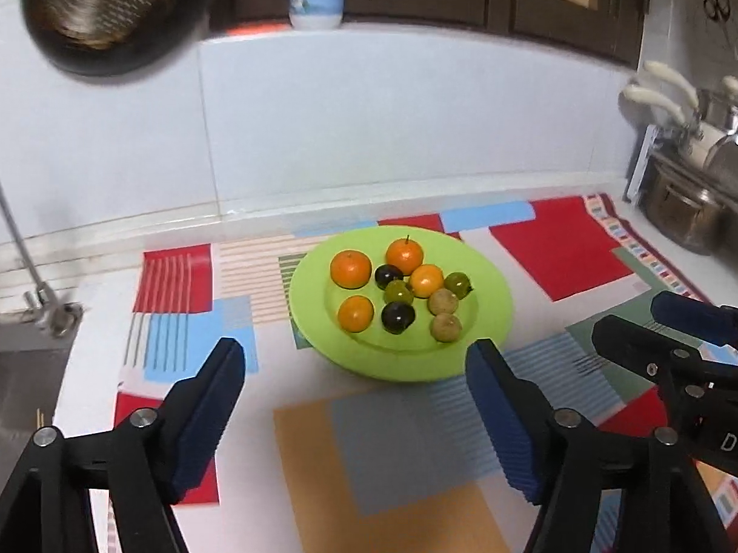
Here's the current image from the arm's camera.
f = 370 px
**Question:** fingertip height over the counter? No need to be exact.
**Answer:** 155 mm.

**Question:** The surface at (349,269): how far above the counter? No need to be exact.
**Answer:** 29 mm.

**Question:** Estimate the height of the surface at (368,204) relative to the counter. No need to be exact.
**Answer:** 36 mm.

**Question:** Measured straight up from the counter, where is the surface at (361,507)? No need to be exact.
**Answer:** 0 mm.

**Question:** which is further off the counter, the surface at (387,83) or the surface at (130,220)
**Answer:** The surface at (387,83).

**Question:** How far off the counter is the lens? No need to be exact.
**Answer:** 260 mm.

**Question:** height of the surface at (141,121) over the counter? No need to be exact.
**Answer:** 170 mm.

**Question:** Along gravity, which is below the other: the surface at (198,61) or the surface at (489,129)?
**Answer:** The surface at (489,129).

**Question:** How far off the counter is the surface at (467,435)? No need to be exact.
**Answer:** 0 mm.

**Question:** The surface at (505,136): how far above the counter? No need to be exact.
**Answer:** 114 mm.

